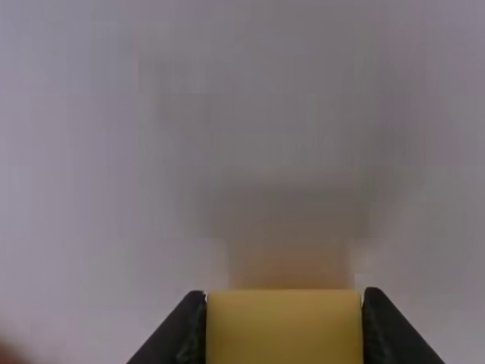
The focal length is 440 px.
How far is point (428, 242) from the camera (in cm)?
10.6
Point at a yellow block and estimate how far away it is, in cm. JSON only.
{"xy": [284, 347], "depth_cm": 8.3}
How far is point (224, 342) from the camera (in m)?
0.084
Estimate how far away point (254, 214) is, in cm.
10.4
